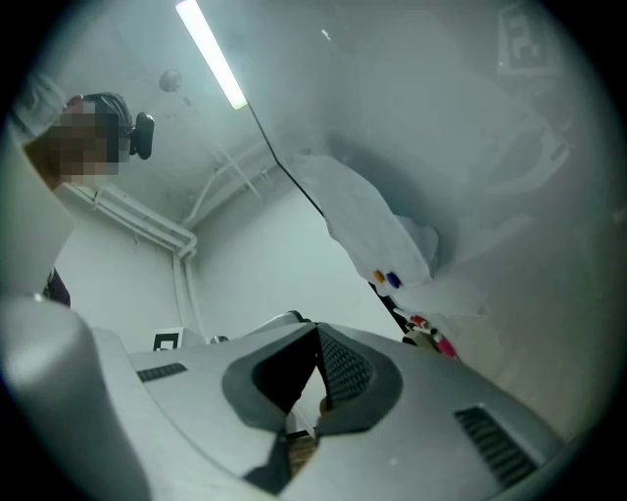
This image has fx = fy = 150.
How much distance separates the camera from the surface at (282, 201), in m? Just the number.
2.02
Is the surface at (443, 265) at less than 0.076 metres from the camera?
No.
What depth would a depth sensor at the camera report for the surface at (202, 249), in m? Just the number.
2.00
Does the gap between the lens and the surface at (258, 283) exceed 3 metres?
No.
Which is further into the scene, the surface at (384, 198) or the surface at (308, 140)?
surface at (308, 140)
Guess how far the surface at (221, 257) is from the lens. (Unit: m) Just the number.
1.87
